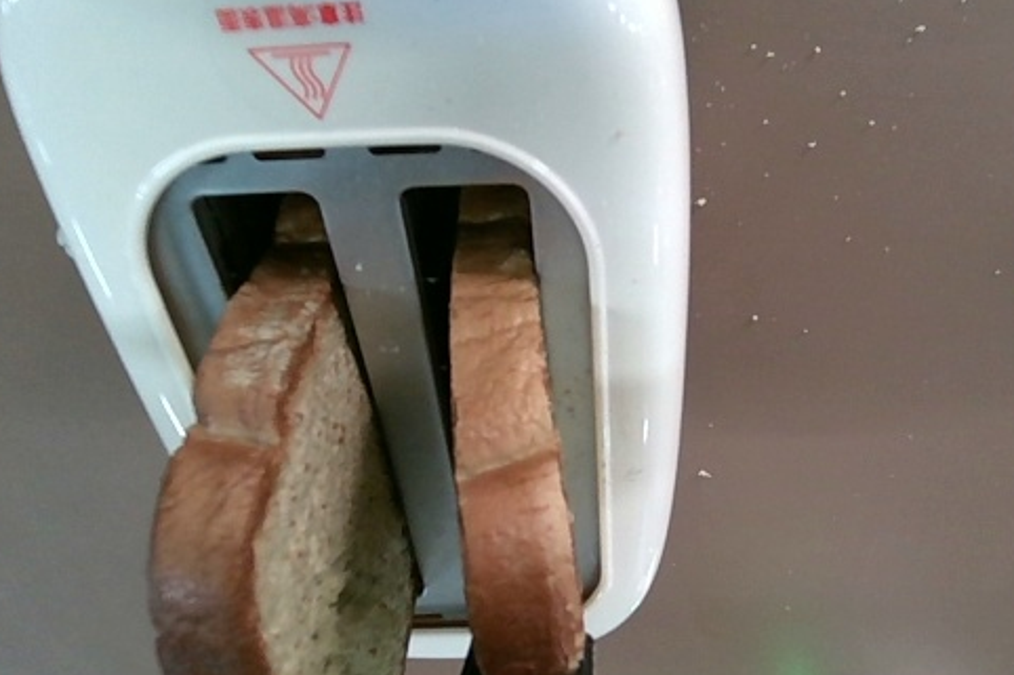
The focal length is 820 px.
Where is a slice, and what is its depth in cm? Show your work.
Location: (524, 604)
Edges: (454, 454), (559, 441)
Apparent size = √((559 − 454)² + (454 − 441)²) = 106 px
Physical size ≈ 1.7 cm
Distance = focal length × physical size ÷ apparent size = 820 × 1.7 ÷ 106 = 13.2 cm
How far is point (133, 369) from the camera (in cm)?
18.3
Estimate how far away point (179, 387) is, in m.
0.184
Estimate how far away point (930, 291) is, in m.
0.359
